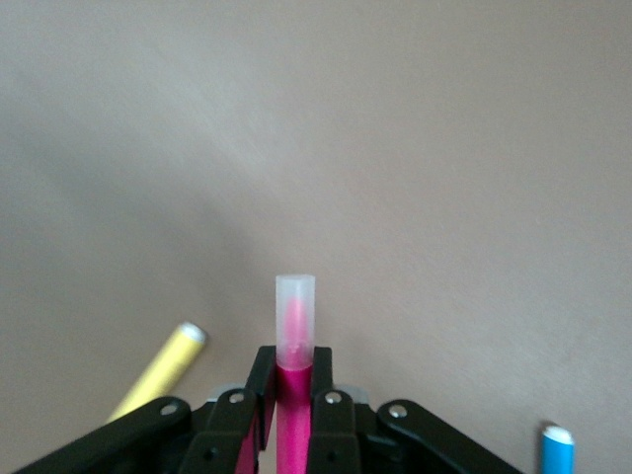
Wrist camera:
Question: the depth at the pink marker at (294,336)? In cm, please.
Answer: 14.6 cm

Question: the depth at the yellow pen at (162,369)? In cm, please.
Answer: 25.8 cm

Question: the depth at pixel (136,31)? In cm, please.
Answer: 29.5 cm

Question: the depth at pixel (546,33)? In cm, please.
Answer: 26.2 cm

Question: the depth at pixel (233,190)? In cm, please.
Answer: 27.5 cm

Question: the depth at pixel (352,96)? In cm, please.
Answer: 27.2 cm

